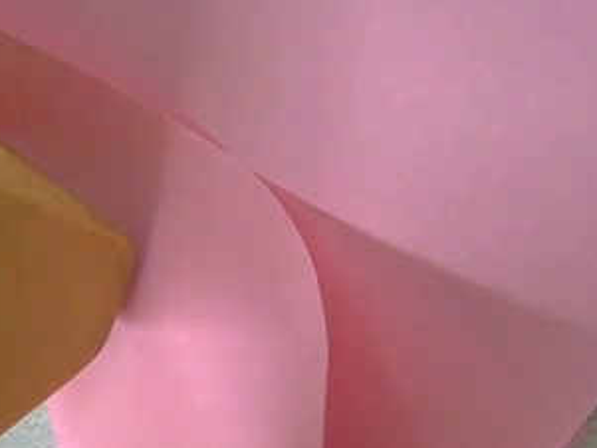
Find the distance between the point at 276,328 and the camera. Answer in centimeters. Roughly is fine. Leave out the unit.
9
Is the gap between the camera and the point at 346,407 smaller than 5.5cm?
No
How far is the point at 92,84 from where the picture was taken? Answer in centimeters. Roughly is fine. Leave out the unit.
10
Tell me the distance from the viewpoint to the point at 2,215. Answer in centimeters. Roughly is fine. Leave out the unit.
6
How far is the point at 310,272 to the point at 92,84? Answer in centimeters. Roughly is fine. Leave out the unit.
4
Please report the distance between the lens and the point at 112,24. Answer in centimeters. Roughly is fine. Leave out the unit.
9
